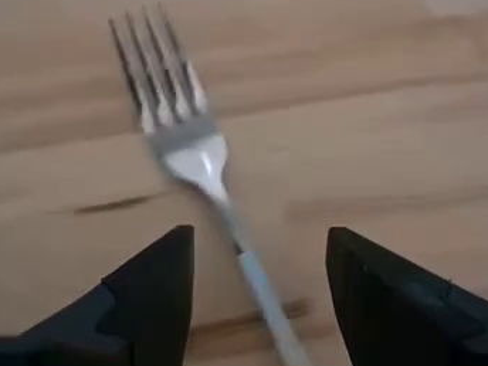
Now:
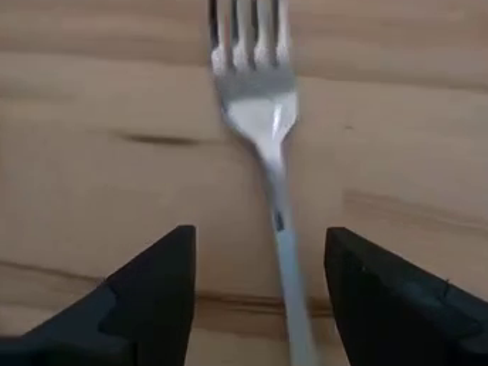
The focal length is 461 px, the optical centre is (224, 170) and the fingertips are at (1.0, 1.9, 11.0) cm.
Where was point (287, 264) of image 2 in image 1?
[257, 280]
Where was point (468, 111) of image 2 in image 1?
[364, 111]
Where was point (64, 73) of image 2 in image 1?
[11, 168]
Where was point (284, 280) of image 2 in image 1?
[259, 294]
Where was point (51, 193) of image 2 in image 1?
[25, 282]
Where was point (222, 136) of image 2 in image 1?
[167, 187]
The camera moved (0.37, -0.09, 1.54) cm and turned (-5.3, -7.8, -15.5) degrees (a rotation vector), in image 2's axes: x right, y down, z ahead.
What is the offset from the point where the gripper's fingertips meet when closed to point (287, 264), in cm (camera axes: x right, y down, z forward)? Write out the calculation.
Same point in image 1: (257, 280)
Lens distortion: small
With the camera's turn undone = (257, 280) rotated by (5.3, 7.8, 15.5) degrees = (294, 251)
Shift in y = 251 - 264 = -13 px
Pixels from centre = 251 - 170 = 81 px
Depth = (focal length * move down - pixels from centre * move ahead) / shift = (461 * (-0.09) - 81 * 1.54) / (-13) = (-41.49 - 124.74) / (-13) = -166.23 / (-13) = 12.8 cm
Right of the camera = (x - centre x) * depth / focal length = (287 - 224) * 12.8 / 461 = 1.7 cm
Down from the camera = (y - centre y) * depth / focal length = (264 - 170) * 12.8 / 461 = 2.6 cm
Offset = (right, down, depth) - fingertips = (1.7, 2.6, 12.8) - (1.0, 1.9, 11.0) = (0.7, 0.7, 1.8) cm
Between the fingers? maybe
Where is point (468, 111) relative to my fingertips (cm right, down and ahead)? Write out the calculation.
Same point in image 1: (364, 111)
Lens distortion: small, but the parallax is too slight for a reliable depth
Depth ~ 12.8 cm
Right of the camera = (x - centre x) * depth / focal length = (468 - 224) * 12.8 / 461 = 6.8 cm
Down from the camera = (y - centre y) * depth / focal length = (111 - 170) * 12.8 / 461 = -1.6 cm
Offset = (right, down, depth) - fingertips = (6.8, -1.6, 12.8) - (1.0, 1.9, 11.0) = (5.8, -3.5, 1.8) cm
Between the fingers? no
